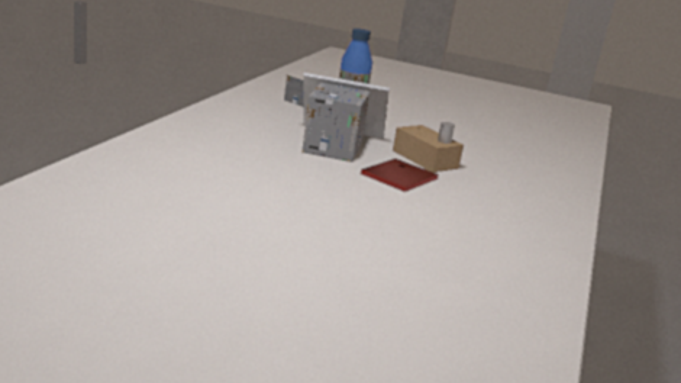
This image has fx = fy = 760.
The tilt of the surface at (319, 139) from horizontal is 90 degrees.
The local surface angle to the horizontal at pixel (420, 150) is 89 degrees.
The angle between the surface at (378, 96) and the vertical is 29 degrees.
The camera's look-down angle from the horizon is 22 degrees.
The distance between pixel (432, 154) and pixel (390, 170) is 8 cm.
